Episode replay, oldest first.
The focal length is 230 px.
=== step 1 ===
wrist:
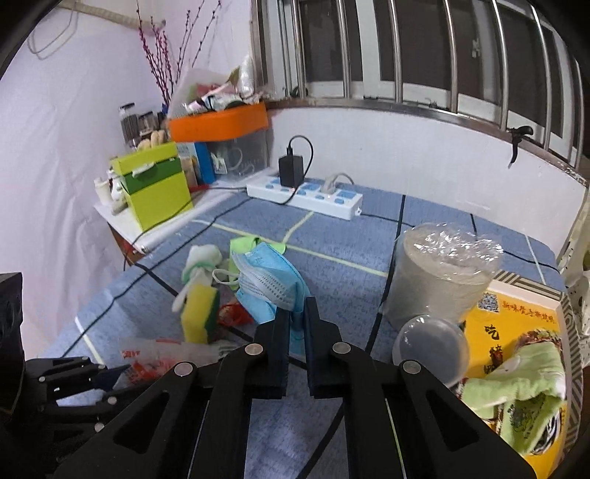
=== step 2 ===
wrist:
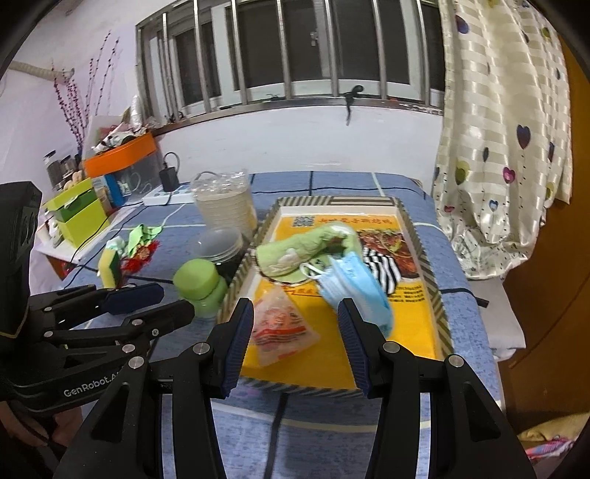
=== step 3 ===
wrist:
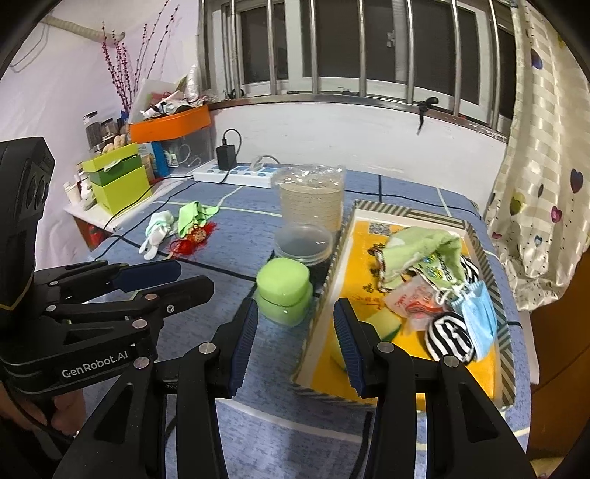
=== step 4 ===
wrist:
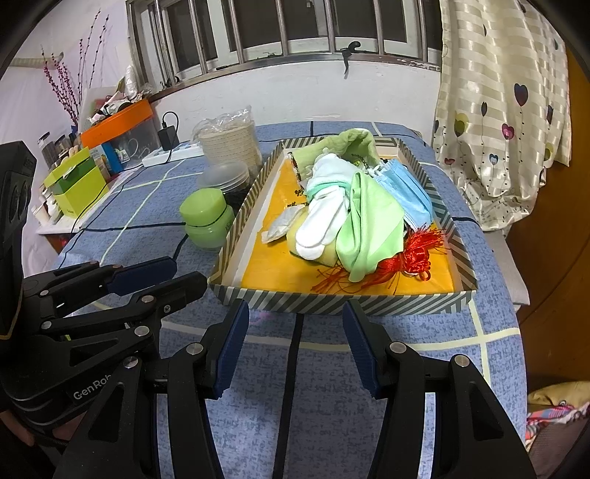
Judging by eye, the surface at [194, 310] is 7.9 inches from the camera.
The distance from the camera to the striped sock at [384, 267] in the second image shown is 9.8 inches.
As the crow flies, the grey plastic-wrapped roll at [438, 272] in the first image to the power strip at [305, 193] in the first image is 13.5 inches.
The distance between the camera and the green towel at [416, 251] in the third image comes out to 8.6 inches.
